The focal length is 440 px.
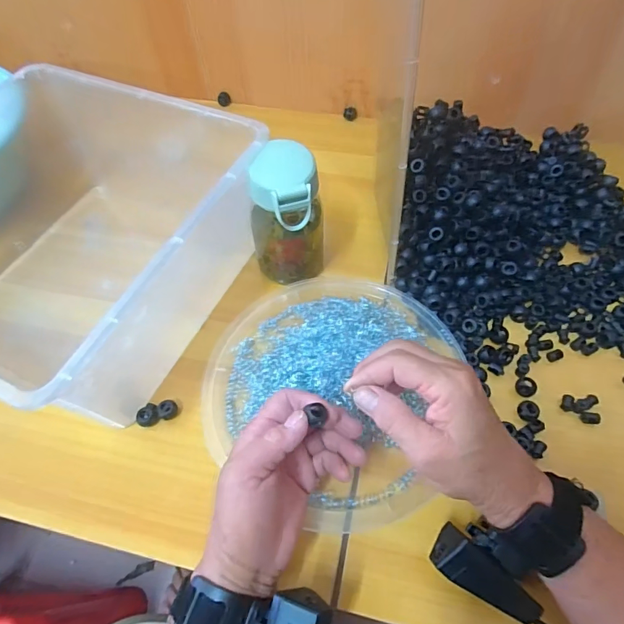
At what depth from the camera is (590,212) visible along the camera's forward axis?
1.600 ft

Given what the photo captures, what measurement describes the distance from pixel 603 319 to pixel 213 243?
391 millimetres

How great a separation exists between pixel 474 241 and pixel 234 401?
29.1 cm

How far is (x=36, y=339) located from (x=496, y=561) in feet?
1.571

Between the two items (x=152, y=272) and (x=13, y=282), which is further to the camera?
(x=13, y=282)

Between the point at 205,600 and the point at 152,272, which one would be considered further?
the point at 152,272

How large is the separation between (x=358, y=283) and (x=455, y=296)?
0.100 m

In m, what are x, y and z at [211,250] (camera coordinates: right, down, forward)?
(-0.093, -0.057, 0.402)

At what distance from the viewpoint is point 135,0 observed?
0.592 meters

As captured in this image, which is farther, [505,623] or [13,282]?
[13,282]

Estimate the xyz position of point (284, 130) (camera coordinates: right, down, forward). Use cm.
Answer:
(-4.4, -29.1, 69.9)

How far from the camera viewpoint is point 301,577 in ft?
1.087

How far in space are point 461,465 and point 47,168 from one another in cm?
56.8

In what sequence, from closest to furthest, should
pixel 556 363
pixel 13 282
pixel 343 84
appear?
pixel 556 363
pixel 13 282
pixel 343 84

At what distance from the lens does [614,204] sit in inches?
18.95

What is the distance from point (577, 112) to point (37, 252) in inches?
26.22

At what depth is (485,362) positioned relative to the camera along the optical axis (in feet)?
1.348

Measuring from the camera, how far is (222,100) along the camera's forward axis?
670 millimetres

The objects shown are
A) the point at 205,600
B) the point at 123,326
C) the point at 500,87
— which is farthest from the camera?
the point at 500,87

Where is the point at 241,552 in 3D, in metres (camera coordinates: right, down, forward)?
(-0.043, 0.146, 0.265)

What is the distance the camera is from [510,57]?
0.516 metres

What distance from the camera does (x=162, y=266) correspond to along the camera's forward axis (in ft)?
1.070

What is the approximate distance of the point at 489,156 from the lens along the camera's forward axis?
1.597 ft
